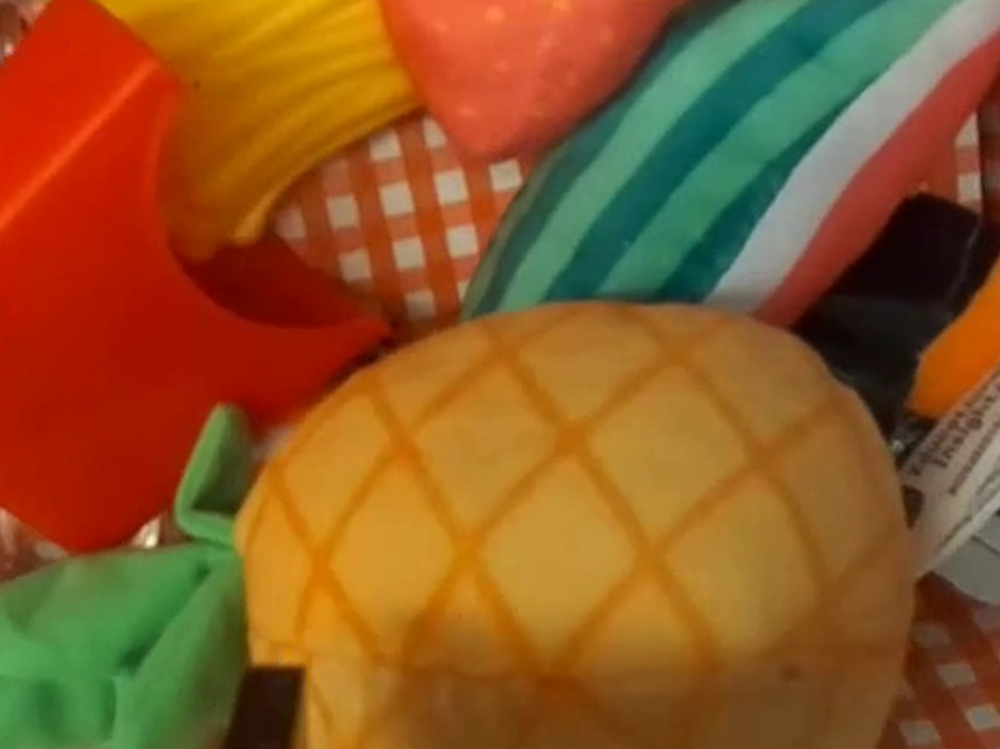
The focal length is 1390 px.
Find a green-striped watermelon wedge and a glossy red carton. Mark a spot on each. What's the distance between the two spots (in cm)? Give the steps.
Green-striped watermelon wedge: pixel (755, 121), depth ≈ 20.5 cm
Glossy red carton: pixel (40, 296), depth ≈ 20.0 cm
Offset across the image ≈ 10.8 cm
Depth offset = 20.5 − 20.0 = 0.5 cm
Distance = √(offset across the image² + depth offset²) = √(10.8² + 0.5²) = 10.8 cm
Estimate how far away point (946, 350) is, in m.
0.225
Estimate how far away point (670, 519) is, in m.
0.166
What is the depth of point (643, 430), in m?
0.171
